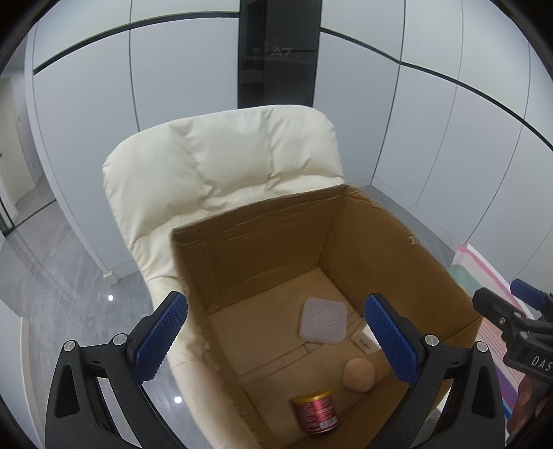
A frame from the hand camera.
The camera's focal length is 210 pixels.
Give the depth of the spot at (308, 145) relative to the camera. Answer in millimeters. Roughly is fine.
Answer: 438mm.
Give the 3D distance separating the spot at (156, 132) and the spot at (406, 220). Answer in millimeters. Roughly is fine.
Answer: 1501mm
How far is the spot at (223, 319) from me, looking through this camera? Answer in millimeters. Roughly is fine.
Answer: It's 359mm away.
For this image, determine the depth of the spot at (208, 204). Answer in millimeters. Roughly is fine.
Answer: I'd estimate 405mm.
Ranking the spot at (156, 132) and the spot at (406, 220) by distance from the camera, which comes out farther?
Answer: The spot at (406, 220) is more distant.
